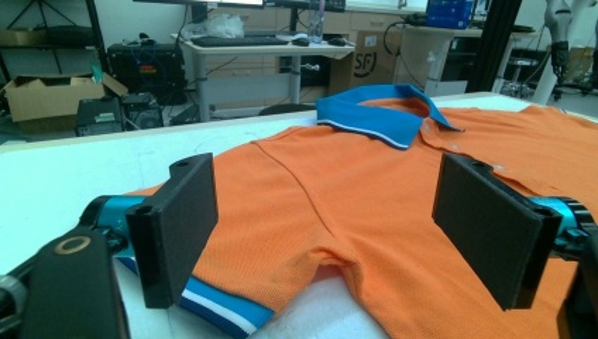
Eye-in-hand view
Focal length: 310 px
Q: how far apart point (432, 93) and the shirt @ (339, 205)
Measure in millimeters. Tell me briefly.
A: Measured in 3D, the distance from point (432, 93) to the shirt @ (339, 205) is 2256 millimeters.
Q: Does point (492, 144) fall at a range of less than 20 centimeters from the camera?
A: no
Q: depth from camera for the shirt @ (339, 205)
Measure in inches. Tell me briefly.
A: The shirt @ (339, 205) has a depth from the camera of 9.3 inches.
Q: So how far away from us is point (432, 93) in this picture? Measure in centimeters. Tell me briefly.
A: Relative to the camera, point (432, 93) sits at a depth of 220.8 centimeters.
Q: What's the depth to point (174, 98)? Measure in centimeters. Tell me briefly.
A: Point (174, 98) appears at a camera distance of 247.4 centimeters.
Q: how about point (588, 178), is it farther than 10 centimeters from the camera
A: yes
